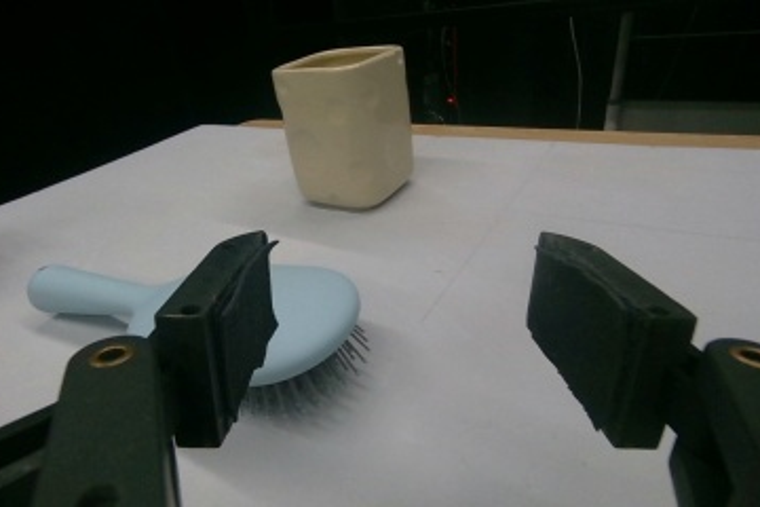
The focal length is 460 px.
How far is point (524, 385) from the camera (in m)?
0.19
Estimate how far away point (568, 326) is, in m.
0.09
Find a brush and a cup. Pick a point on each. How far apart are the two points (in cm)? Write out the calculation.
Brush: at (317, 349), depth ~ 17.0 cm
Cup: at (340, 94), depth ~ 30.0 cm
Offset in the image plane ~ 14.1 cm
Depth offset = 30.0 - 17.0 = 13.0 cm
Distance = sqrt(offset in the image plane**2 + depth offset**2) = sqrt(14.1**2 + 13.0**2) = 19.2 cm
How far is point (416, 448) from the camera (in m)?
0.17
